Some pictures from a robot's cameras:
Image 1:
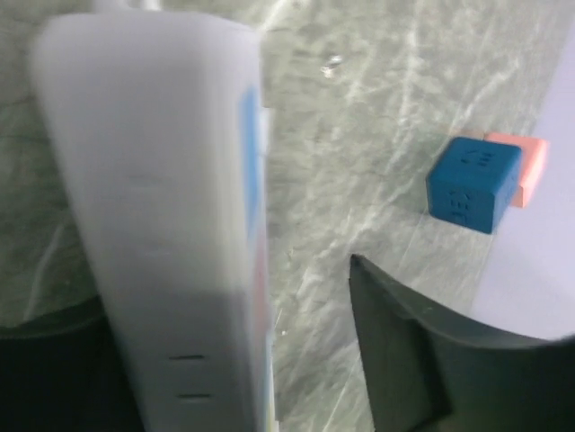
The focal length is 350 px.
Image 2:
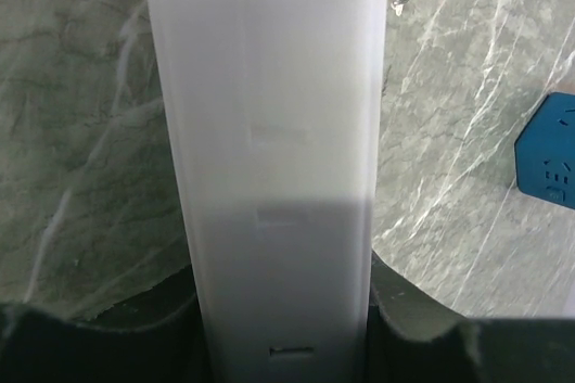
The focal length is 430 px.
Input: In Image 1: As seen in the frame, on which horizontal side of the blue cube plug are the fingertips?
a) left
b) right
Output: a
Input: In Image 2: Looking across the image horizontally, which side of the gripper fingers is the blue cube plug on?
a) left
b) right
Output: b
